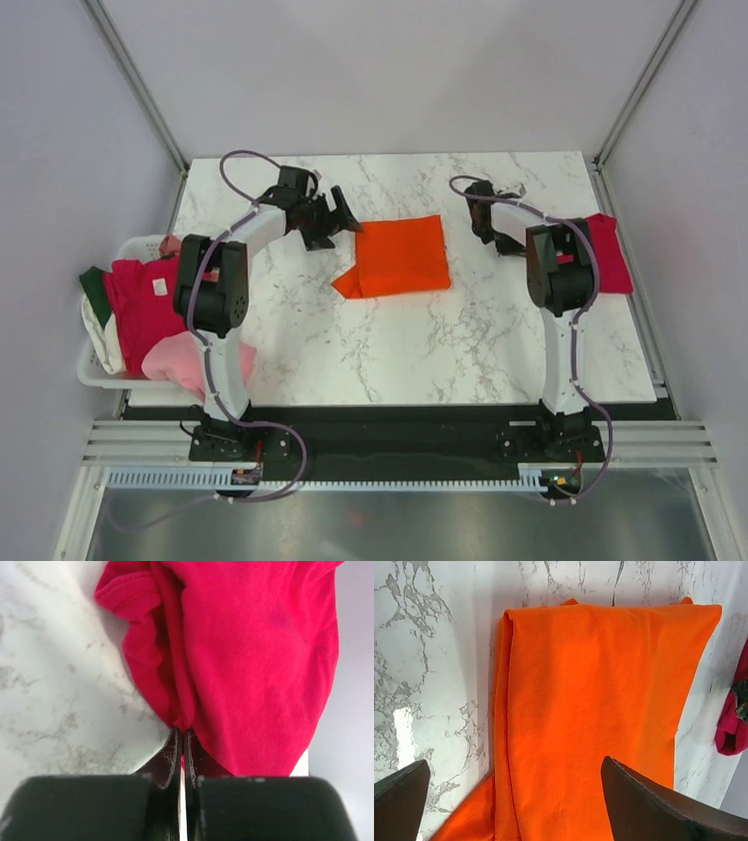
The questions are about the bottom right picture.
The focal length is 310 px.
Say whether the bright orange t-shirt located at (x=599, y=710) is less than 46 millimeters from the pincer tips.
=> No
